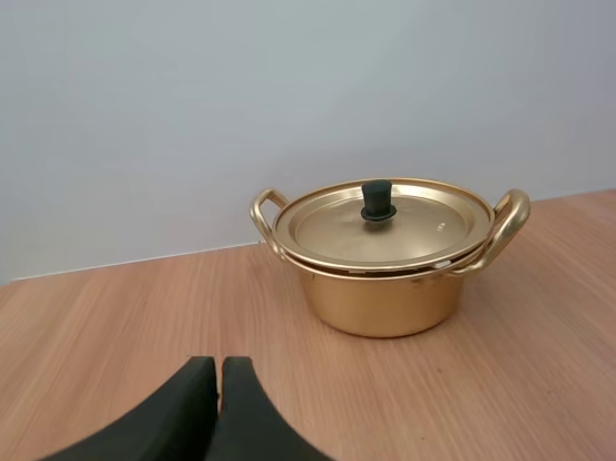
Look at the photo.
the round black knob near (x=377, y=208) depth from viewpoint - 0.33m
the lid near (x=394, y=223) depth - 0.33m
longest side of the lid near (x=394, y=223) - 0.16m
